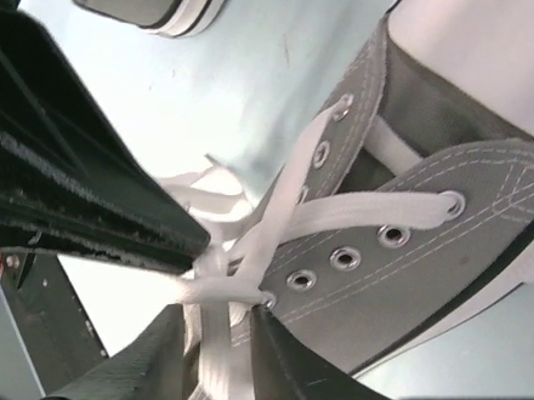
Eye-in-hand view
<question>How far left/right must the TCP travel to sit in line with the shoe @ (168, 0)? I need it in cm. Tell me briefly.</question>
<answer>My estimate is 2.4 centimetres left.</answer>
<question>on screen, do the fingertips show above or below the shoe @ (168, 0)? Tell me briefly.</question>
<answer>The fingertips appear below the shoe @ (168, 0) in the picture.</answer>
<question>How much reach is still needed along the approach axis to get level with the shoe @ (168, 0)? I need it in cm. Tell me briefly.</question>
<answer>16.4 centimetres along the approach axis.</answer>
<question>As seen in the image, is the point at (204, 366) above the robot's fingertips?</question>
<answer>No.</answer>
